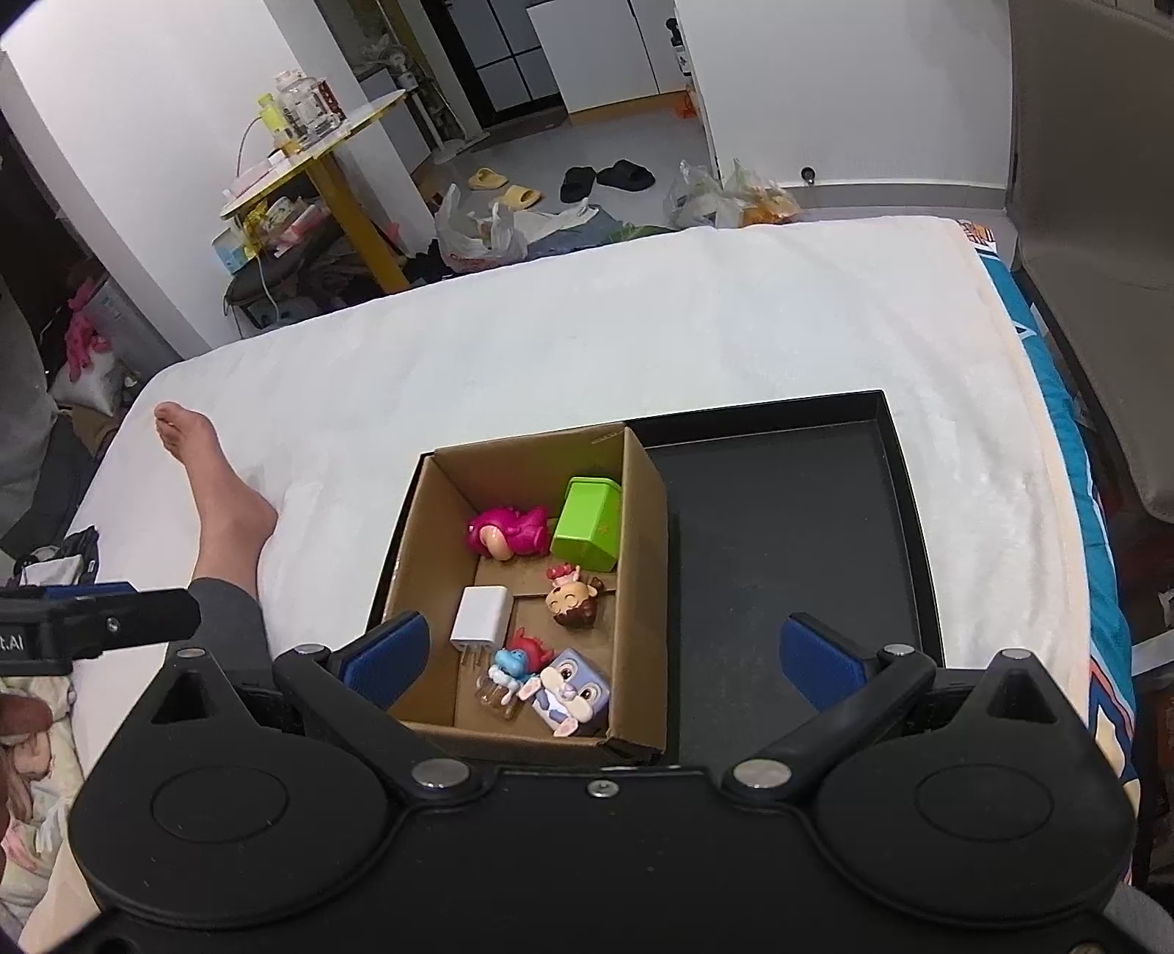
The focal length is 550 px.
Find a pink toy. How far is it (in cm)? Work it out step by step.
Pixel: (503, 531)
Endpoints: (508, 508), (508, 559)
Size in pixels = 559 − 508 = 51 px
True size ≈ 3.9 cm
Distance = focal length × true size / size in pixels = 550 × 3.9 / 51 = 42.1 cm
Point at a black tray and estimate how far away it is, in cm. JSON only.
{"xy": [792, 511], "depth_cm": 38.9}
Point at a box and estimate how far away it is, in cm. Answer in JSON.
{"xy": [515, 472], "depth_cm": 39.7}
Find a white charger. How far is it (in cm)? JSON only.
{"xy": [483, 614], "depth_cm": 38.0}
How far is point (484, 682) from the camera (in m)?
0.36
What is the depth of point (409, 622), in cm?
11.8
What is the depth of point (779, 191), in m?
1.29
